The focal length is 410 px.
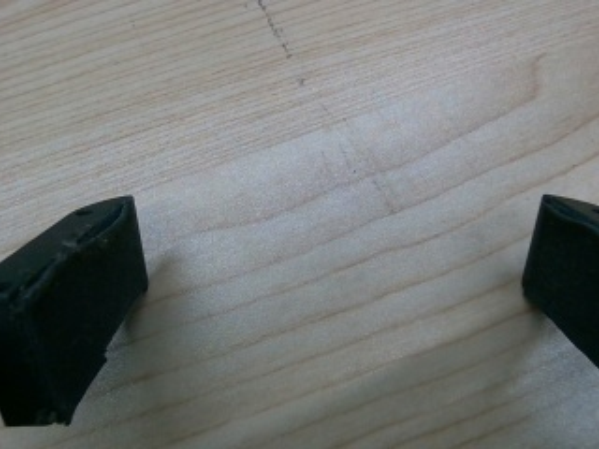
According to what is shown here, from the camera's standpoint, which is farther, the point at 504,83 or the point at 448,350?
the point at 504,83

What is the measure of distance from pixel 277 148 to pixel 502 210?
62 mm

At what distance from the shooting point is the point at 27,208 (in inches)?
4.15

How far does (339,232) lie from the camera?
0.336 ft

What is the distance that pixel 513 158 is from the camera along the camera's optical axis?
0.363ft

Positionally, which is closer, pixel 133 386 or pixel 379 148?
pixel 133 386

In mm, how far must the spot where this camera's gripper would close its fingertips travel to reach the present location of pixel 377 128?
28

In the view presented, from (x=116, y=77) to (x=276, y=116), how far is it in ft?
0.164

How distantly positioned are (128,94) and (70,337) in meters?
0.080

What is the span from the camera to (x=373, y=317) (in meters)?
0.094

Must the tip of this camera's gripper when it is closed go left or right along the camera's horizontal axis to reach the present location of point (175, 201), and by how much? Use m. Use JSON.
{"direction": "left", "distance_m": 0.039}

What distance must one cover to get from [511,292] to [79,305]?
0.302 feet

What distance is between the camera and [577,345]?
7.5cm

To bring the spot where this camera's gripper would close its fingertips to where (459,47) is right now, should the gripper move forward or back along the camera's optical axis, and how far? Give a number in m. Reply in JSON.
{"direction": "forward", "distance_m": 0.019}

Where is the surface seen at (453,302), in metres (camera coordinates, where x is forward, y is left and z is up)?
(0.096, -0.037, -0.018)

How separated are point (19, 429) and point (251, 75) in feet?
0.336

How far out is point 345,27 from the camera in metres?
0.129

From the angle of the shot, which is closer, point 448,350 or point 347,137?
point 448,350

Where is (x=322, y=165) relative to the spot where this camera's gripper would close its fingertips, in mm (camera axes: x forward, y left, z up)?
(2, 0, 11)

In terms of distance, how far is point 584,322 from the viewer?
7.3 centimetres

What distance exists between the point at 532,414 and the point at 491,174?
5.9 cm

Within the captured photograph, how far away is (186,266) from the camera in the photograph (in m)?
0.099

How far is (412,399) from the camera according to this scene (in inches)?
3.44

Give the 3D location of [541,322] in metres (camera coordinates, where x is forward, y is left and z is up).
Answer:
(0.094, -0.057, -0.023)

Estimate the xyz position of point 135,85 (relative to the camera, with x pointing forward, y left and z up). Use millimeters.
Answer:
(121, 48, 41)
